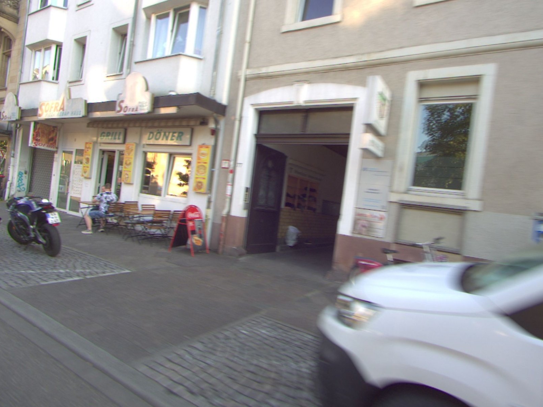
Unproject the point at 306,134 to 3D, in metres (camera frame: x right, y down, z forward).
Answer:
(0.76, -1.46, 7.41)

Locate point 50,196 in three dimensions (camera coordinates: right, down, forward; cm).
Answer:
(-1059, -29, 1654)

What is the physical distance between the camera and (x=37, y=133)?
12.9 meters

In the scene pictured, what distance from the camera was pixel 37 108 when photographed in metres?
13.4

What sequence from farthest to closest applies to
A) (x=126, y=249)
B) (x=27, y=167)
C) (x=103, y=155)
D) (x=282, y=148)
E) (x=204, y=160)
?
(x=27, y=167), (x=103, y=155), (x=282, y=148), (x=204, y=160), (x=126, y=249)

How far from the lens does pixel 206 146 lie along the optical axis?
28.8ft

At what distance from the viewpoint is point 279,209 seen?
9356mm

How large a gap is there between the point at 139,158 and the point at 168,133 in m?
1.56

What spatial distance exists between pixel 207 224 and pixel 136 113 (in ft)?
10.9

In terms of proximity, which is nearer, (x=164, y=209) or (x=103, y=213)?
(x=103, y=213)

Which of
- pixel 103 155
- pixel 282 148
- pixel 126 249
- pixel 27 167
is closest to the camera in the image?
pixel 126 249

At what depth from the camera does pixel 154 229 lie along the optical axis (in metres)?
8.46

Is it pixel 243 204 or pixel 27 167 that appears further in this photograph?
pixel 27 167

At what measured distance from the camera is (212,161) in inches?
345

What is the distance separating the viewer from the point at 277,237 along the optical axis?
9430mm

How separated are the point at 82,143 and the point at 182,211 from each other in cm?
594

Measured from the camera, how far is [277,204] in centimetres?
931

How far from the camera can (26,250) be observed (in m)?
6.66

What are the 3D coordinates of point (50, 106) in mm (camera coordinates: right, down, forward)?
(-7345, -3098, 11575)

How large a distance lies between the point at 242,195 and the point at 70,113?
6.59 meters

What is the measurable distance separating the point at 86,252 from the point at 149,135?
4.31 meters

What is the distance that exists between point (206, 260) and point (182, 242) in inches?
39.4

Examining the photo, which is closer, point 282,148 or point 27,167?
point 282,148
